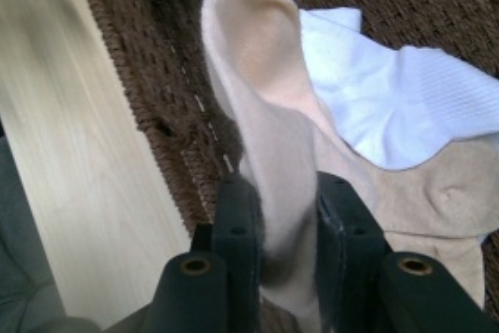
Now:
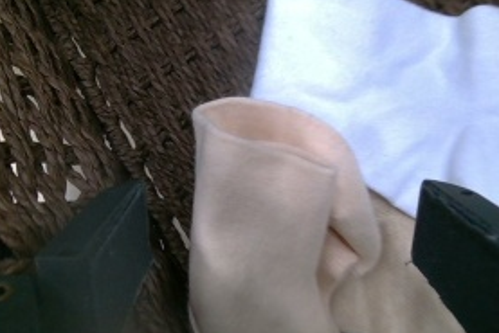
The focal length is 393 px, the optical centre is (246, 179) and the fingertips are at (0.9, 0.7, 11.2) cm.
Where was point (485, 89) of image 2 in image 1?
[406, 90]
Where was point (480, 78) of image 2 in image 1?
[404, 84]
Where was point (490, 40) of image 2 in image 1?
[411, 64]
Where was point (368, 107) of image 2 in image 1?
[344, 95]
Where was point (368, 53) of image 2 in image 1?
[346, 65]
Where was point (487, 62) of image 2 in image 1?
[408, 75]
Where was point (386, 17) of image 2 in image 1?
[358, 47]
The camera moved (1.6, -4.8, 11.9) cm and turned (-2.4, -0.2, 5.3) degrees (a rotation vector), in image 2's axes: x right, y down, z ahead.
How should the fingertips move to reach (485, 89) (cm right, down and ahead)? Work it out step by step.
Match in image 1: (406, 90)
Lens distortion: small
Corrected for the turn = (406, 90) rotated by (2.4, 0.2, -5.3) degrees = (400, 58)
Disparity in x = 400 - 485 = -85 px
Pixels from centre = 400 - 246 = 154 px
Depth = (focal length × move right - pixels from centre × move ahead) / disparity = (393 × 1.6 - 154 × 11.9) / (-85) = (628.8 - 1832.6) / (-85) = -1203.8 / (-85) = 14.2 cm
Right of the camera = (x - centre x) × depth / focal length = (485 - 246) × 14.2 / 393 = 8.6 cm
Down from the camera = (y - centre y) × depth / focal length = (89 - 179) × 14.2 / 393 = -3.3 cm
Offset = (right, down, depth) - fingertips = (8.6, -3.3, 14.2) - (0.9, 0.7, 11.2) = (7.7, -4.0, 3.0) cm
Would the fingertips close on that exact spot? no
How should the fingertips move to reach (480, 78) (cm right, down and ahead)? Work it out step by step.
Match in image 1: (404, 84)
Lens distortion: small
Corrected for the turn = (404, 84) rotated by (2.4, 0.2, -5.3) degrees = (397, 52)
Disparity in x = 397 - 480 = -83 px
Pixels from centre = 397 - 246 = 151 px
Depth = (focal length × move right - pixels from centre × move ahead) / disparity = (393 × 1.6 - 151 × 11.9) / (-83) = (628.8 - 1796.9) / (-83) = -1168.1 / (-83) = 14.1 cm
Right of the camera = (x - centre x) × depth / focal length = (480 - 246) × 14.1 / 393 = 8.4 cm
Down from the camera = (y - centre y) × depth / focal length = (78 - 179) × 14.1 / 393 = -3.6 cm
Offset = (right, down, depth) - fingertips = (8.4, -3.6, 14.1) - (0.9, 0.7, 11.2) = (7.5, -4.3, 2.9) cm
Would the fingertips close on that exact spot? no
